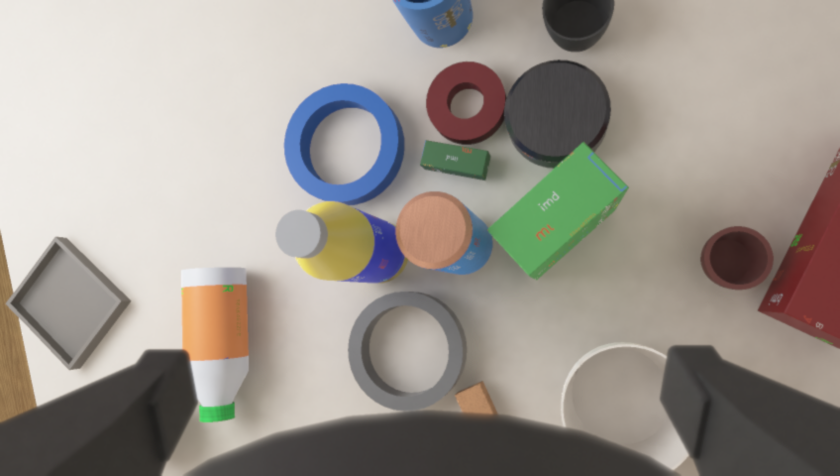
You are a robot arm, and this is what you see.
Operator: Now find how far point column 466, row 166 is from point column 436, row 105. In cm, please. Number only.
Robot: 6
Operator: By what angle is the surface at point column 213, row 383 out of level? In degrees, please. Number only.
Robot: 38
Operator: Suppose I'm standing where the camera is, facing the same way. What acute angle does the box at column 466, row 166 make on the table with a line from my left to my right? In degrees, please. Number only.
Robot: 13
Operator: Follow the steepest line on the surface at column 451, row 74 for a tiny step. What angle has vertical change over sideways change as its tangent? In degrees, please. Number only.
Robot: 0
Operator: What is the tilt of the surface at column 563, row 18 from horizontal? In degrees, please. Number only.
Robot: 0
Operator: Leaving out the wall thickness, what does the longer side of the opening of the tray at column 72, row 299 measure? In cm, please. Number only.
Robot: 9
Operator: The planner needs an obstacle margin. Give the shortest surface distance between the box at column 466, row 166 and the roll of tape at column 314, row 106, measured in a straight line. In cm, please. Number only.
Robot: 2
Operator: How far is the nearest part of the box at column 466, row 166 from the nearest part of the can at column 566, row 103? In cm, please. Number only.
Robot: 2
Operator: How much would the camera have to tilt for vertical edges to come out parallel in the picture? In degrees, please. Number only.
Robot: 76
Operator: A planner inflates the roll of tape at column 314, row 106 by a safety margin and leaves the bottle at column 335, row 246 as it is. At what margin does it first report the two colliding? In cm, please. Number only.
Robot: 2
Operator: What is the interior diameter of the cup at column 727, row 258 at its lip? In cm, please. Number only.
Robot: 4
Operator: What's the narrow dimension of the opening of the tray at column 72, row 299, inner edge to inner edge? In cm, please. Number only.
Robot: 8
